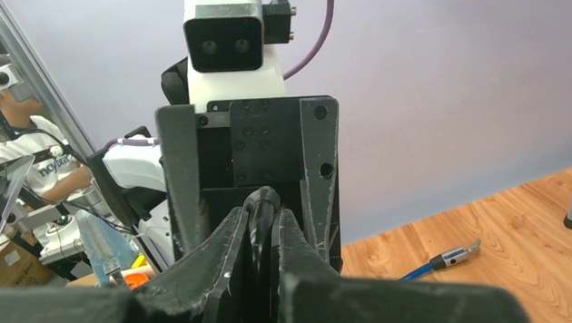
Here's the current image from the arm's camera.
What depth does the camera see the point at (419, 79) at? I need it in inches. Don't use digits.
Thirty inches
Depth to the point at (32, 20), please. I need it in inches. Don't use digits.
Twenty-seven inches
Camera distance of the point at (493, 46)? I need it in inches. Don't use digits.
Twenty-nine inches
Distance of the point at (395, 243) from the lens? I need it in inches. Don't use digits.
Thirty-one inches
Please determine how far apart the point at (419, 79) and the point at (385, 50) are. I need it in inches. Don't use digits.
Four inches
From the point at (32, 20), how far is the point at (395, 243)? I need it in inches. Don't use digits.
Thirty-two inches
I need to know which is nearer the camera, the point at (385, 50) or the point at (271, 38).
The point at (271, 38)
